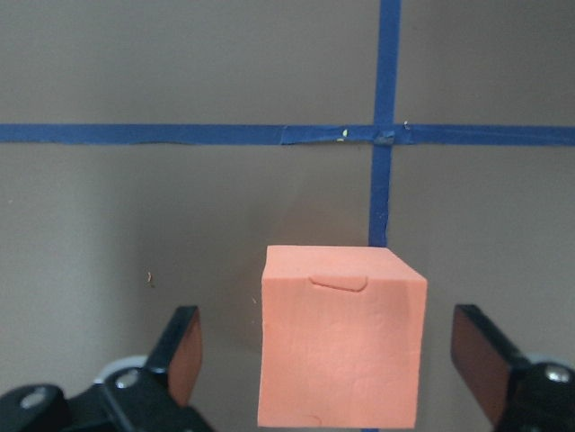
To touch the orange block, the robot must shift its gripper 0.7cm to the right, 0.5cm up and 0.3cm back.
